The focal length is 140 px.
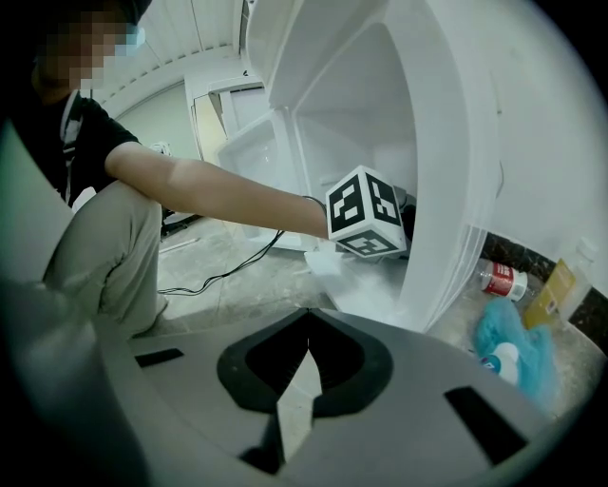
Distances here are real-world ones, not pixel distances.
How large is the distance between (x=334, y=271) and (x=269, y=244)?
0.789 feet

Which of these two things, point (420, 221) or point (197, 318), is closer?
point (420, 221)

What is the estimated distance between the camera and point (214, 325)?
27.9cm

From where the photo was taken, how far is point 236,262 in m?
0.520

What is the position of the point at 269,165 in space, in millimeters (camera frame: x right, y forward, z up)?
(-96, 349, 201)

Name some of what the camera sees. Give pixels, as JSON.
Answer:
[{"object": "red-labelled bottle", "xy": [501, 281]}]

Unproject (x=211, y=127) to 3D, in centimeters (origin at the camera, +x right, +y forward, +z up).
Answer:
(-139.6, 156.7, 167.1)

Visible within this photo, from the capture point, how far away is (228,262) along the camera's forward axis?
0.536m

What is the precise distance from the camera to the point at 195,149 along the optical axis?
1.783m

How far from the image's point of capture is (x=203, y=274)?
1.610 ft

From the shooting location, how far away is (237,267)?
481 mm

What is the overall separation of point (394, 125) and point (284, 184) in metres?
0.260

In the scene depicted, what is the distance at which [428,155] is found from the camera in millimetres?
71

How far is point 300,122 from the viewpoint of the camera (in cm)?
23.0

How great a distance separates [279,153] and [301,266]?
29.8 cm

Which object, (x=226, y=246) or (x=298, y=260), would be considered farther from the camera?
(x=226, y=246)

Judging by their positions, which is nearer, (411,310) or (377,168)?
(411,310)

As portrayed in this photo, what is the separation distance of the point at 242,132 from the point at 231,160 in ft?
0.417
